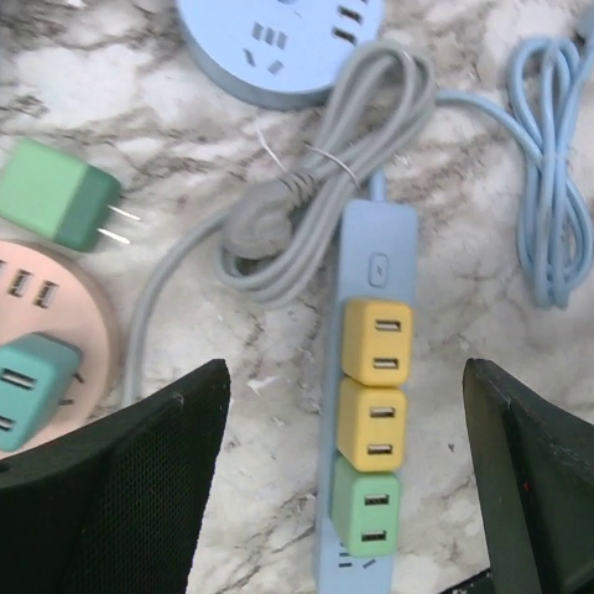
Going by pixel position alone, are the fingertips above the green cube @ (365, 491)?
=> yes
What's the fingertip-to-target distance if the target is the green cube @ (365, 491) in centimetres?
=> 12.9
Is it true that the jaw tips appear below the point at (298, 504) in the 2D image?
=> no
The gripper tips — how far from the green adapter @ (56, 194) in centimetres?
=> 19.0
